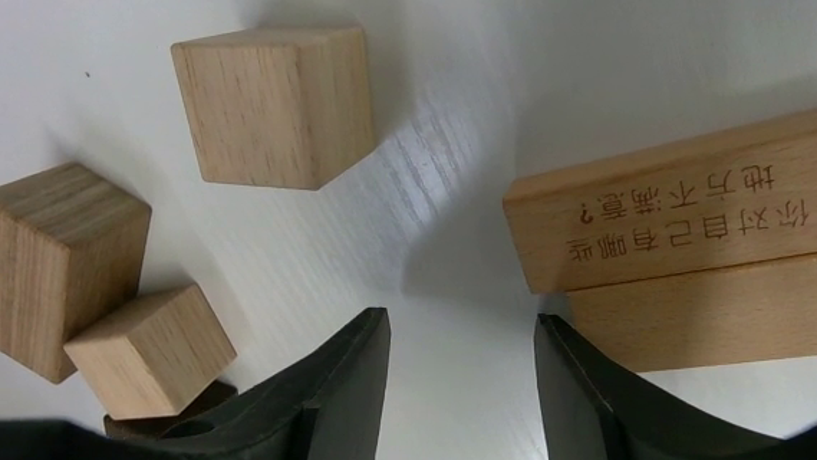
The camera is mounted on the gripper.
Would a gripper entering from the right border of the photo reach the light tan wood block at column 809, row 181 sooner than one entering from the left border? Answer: Yes
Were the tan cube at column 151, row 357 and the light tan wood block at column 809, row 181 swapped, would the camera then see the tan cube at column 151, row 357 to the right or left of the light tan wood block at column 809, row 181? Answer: Right
